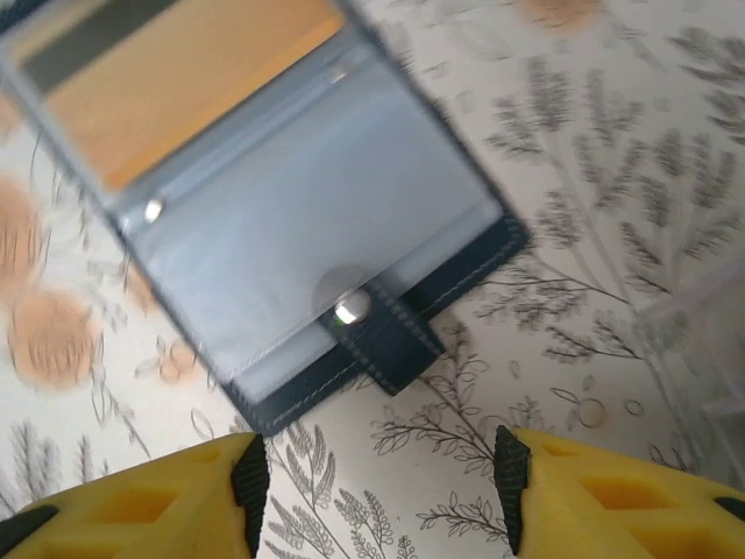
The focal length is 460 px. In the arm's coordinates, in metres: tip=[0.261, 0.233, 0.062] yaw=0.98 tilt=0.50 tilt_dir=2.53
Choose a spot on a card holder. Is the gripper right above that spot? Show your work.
Card holder: at (300, 235)
Going straight down, the gripper lands at: (378, 402)
Offset right in the picture ≈ -0.024 m
Offset up in the picture ≈ 0.052 m
Picture right, in the arm's axes = (cos(yaw), sin(yaw)) = (cos(0.98), sin(0.98)) = (0.557, 0.830)
Picture up, in the arm's axes = (-sin(yaw), cos(yaw)) = (-0.830, 0.557)
Move = offset right × picture right + offset up × picture up = -0.024 × (0.557, 0.830) + 0.052 × (-0.830, 0.557) = (-0.057, 0.009) m
New position = tip + move = (0.261, 0.233) + (-0.057, 0.009) = (0.204, 0.242) m
Length of the move = √((-0.057)² + 0.009²) = 0.058 m
Lined up (within 0.02 m)? 0.058 ≥ 0.02, so no
